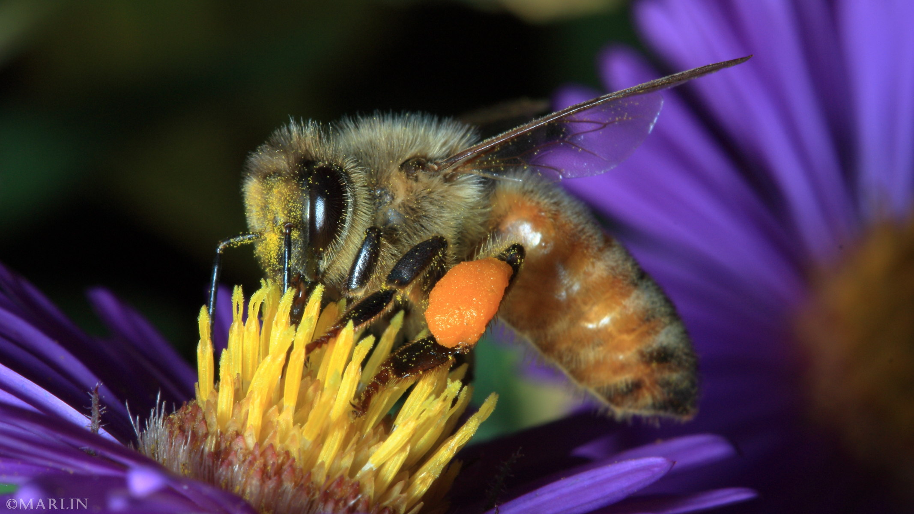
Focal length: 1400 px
Q: What's the depth to the honey bee at <470, 213>? Give it in cm.
A: 3.5 cm
